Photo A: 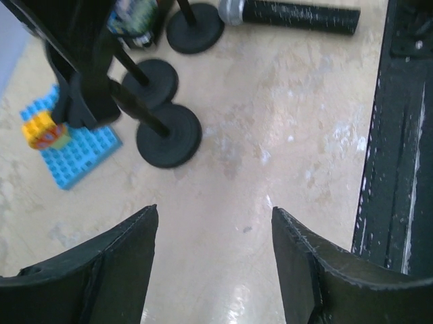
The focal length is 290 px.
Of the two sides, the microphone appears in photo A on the right.
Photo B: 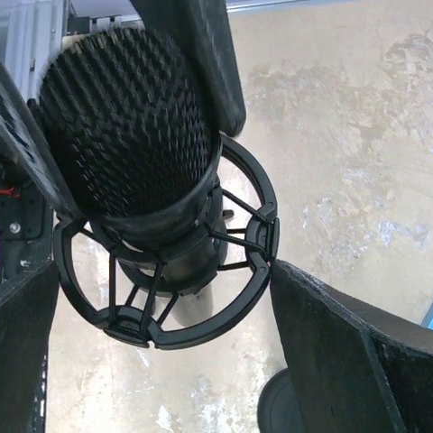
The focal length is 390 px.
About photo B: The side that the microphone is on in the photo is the left.
